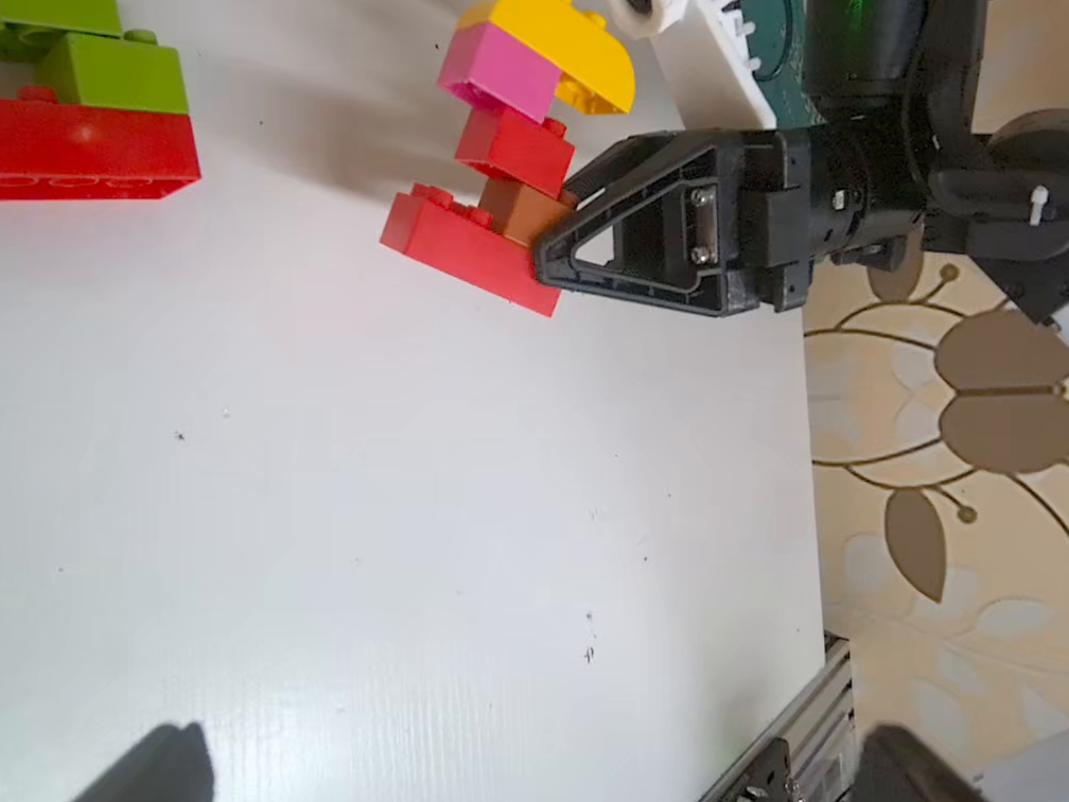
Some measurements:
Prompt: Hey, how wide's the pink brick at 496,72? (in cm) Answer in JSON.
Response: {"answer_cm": 2.7}

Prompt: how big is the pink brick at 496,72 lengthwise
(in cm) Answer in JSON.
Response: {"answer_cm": 4.2}

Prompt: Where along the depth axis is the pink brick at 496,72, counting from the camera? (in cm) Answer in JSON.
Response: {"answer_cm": 25.7}

